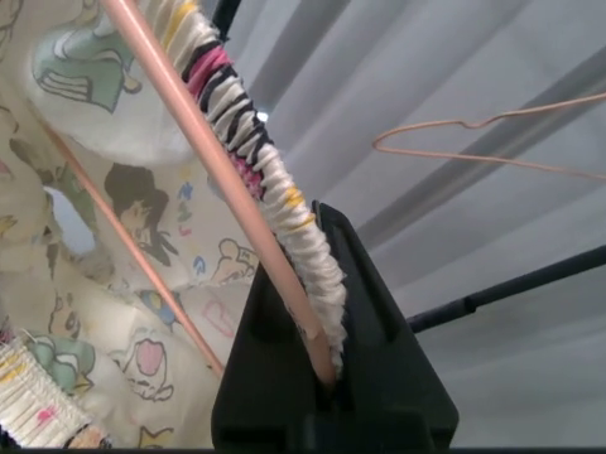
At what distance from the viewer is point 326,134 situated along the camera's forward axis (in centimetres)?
118.8

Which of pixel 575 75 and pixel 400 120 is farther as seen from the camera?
pixel 400 120

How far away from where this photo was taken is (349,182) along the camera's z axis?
3.920 feet

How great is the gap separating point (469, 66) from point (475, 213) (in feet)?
1.055

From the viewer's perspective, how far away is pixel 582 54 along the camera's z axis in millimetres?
731

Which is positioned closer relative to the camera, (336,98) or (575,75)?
(575,75)

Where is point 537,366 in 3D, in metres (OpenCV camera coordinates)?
(0.509, 0.305, 0.921)

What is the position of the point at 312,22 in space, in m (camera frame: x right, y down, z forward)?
(0.024, -0.565, 1.124)

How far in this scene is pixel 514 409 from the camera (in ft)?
3.196

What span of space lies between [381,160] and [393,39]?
294 millimetres

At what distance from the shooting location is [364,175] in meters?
1.146

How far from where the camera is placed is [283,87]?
127.7cm

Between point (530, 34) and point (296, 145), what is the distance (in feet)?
2.248

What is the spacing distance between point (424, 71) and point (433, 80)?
0.029 meters

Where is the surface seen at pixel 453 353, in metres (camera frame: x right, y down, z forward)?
(0.386, 0.328, 1.079)

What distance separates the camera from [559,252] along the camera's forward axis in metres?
0.843

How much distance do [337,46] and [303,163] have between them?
1.164 ft

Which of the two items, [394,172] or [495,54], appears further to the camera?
[394,172]

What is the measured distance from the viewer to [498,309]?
0.959 meters

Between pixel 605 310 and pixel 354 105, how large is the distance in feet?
2.332

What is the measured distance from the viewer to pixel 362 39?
102.2 centimetres
